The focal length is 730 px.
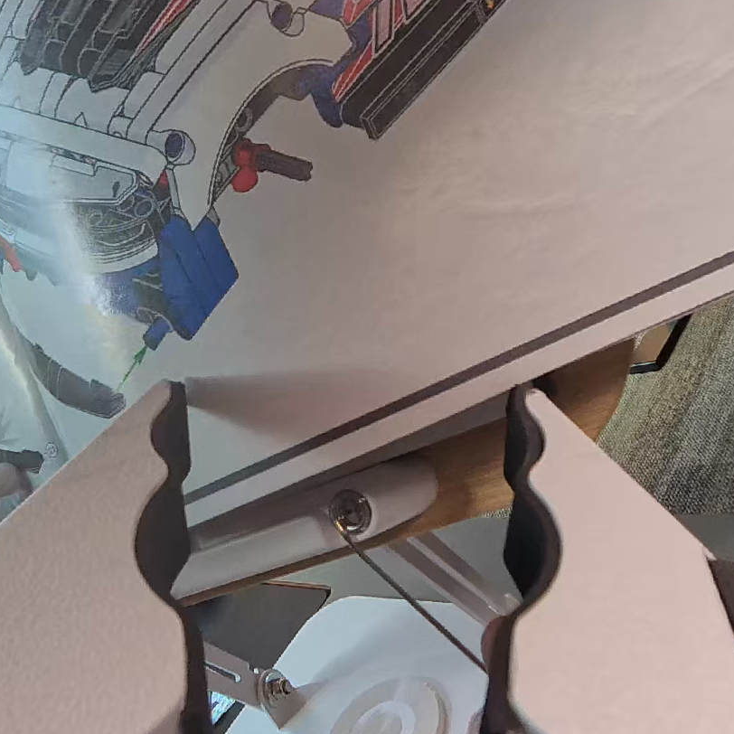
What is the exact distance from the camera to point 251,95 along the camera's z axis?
0.152m

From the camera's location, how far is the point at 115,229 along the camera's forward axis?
16.9cm

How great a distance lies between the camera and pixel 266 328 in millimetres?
153

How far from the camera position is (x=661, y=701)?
0.226ft

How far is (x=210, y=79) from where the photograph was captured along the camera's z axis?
0.156m

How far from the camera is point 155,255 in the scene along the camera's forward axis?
0.536 feet
